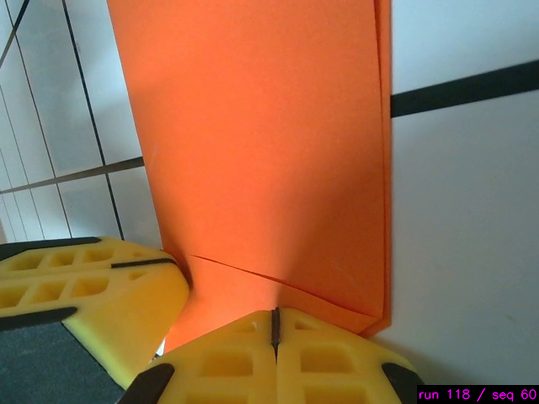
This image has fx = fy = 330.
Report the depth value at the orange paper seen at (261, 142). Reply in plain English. The depth is 3.3 inches.
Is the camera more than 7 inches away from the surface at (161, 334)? no
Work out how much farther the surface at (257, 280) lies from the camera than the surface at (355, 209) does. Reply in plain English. Just about 1.1 inches.
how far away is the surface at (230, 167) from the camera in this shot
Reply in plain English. 3.7 inches, roughly.
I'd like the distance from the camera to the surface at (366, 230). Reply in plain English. It's about 2.7 inches away.
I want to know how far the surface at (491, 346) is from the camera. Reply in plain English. Roughly 2.3 inches.
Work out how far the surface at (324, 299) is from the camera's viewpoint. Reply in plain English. 3.2 inches, roughly.
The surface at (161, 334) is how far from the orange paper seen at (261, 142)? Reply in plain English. I'd say 3.1 inches.
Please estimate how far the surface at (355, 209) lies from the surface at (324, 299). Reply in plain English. Looks like 1.0 inches.
